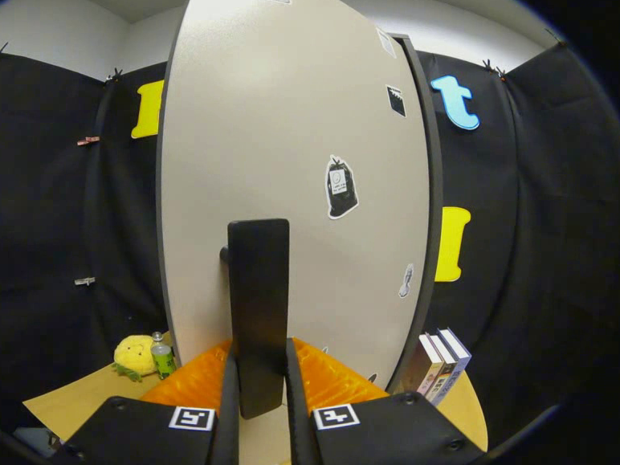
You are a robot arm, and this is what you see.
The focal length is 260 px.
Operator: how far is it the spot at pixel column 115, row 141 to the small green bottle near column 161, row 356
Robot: 94 cm.
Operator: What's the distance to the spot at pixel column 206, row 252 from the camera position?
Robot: 13 cm.
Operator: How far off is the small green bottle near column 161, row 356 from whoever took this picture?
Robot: 54 cm.
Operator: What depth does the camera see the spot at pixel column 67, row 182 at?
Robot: 68 cm.
